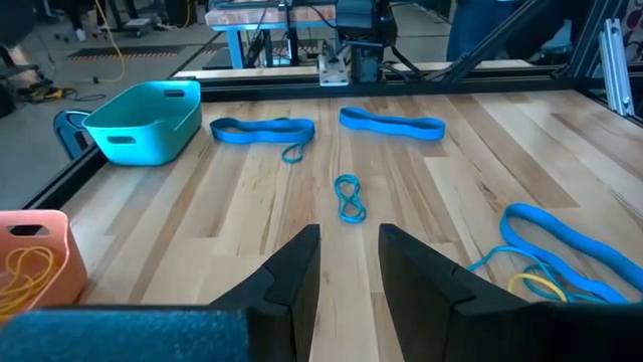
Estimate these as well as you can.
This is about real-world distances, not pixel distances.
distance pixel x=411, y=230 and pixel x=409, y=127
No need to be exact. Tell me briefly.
About 7 in.
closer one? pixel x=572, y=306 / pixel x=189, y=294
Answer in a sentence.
Pretty sure it's pixel x=572, y=306.
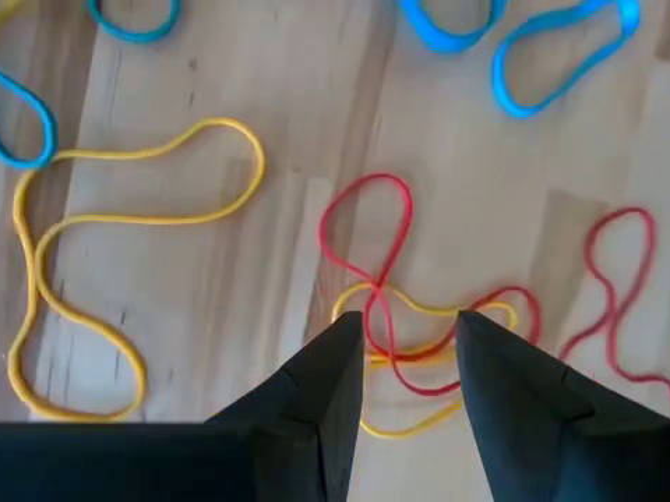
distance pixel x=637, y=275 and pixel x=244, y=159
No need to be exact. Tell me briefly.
About 7 in.
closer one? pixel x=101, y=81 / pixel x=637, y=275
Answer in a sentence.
Pretty sure it's pixel x=101, y=81.
